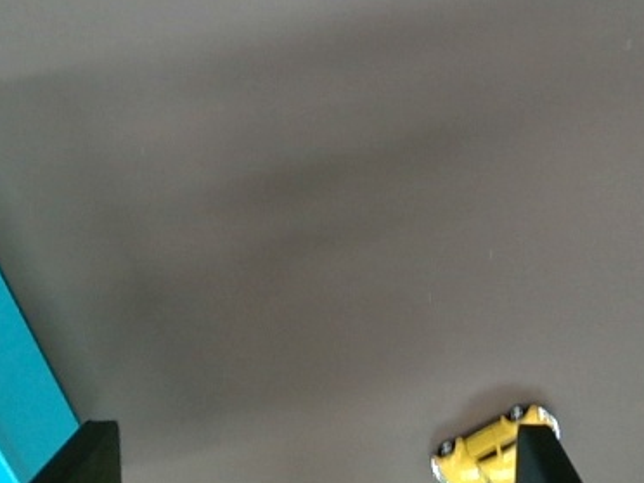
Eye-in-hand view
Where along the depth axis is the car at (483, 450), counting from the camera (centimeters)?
57.1cm.
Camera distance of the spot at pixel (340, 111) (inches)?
18.1in.
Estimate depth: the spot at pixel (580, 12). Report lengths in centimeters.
42.8cm.
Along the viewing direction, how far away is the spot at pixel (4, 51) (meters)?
0.441m.
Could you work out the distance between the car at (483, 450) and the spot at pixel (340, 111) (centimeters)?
31.3cm.
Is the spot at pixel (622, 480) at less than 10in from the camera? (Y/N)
N.
